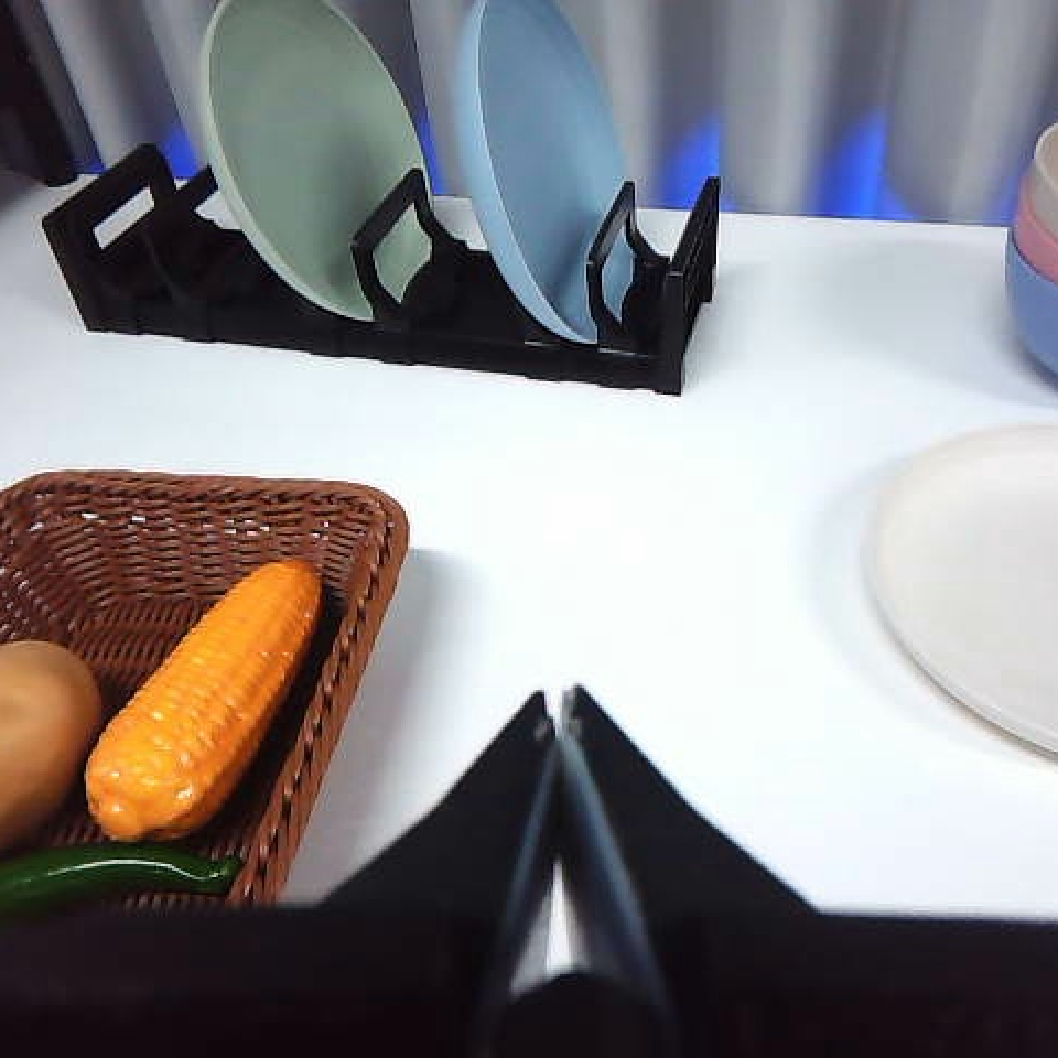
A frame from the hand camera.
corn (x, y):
(206, 697)
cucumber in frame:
Yes.
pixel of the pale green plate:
(294, 146)
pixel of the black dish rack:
(389, 298)
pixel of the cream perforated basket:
Cream perforated basket not visible.
